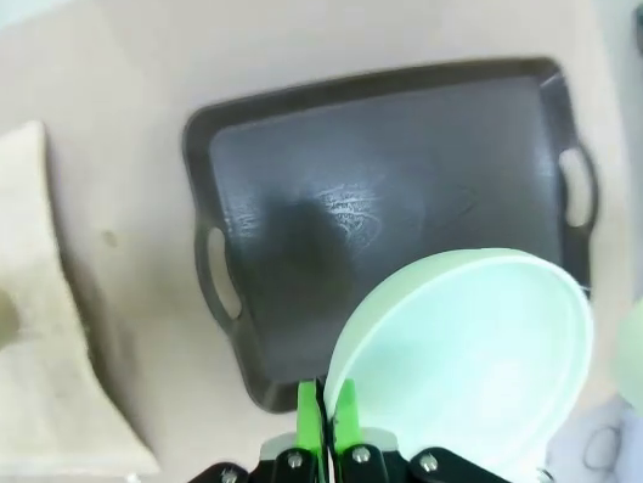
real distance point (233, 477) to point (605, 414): 2103 millimetres.
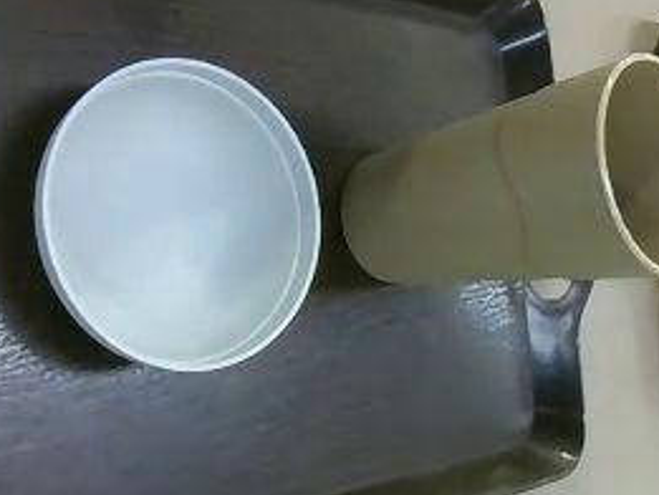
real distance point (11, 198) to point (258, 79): 148 millimetres.
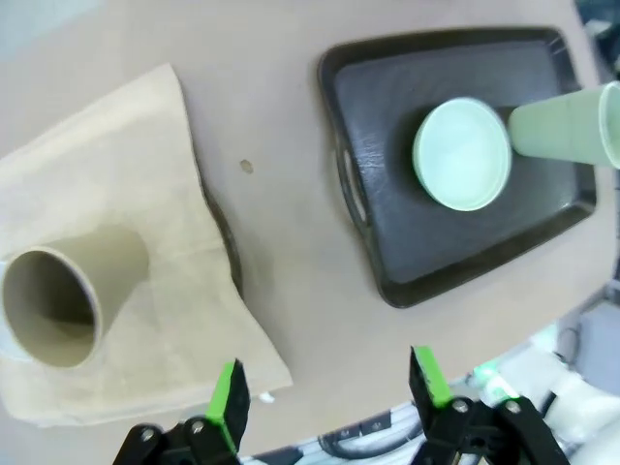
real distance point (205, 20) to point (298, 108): 137 millimetres.
